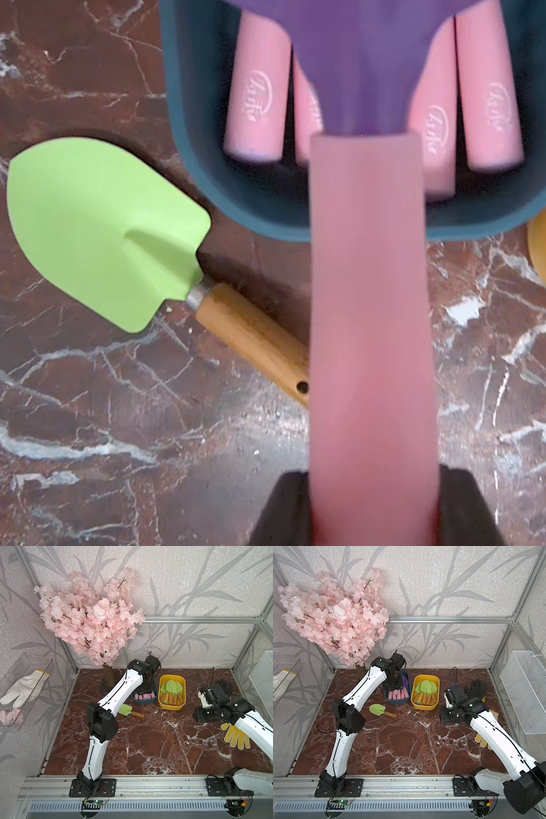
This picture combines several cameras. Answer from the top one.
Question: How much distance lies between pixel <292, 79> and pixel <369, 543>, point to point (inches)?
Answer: 7.3 inches.

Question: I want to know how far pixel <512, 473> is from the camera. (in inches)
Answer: 11.0 inches.

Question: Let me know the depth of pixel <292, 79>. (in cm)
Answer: 21.5 centimetres.

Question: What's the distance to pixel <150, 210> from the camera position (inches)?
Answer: 10.5 inches.

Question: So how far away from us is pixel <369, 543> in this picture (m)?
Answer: 0.073 metres.

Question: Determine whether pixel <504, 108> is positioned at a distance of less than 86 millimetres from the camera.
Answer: No.

